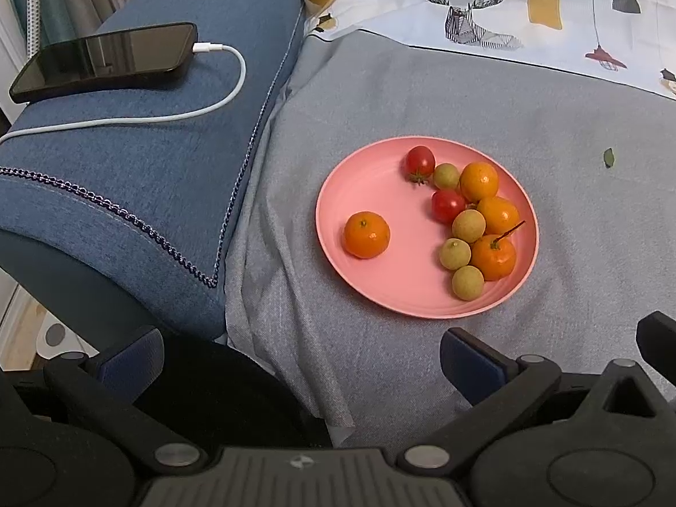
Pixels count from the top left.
If the photo were rotated 90 degrees clockwise, would the orange at (365, 239) appear below or above the glossy black phone at (151, 55)? Answer: below
Printing this photo line by line beginning at the top, would the glossy black phone at (151, 55) start printing later than the orange at (365, 239)? Answer: no
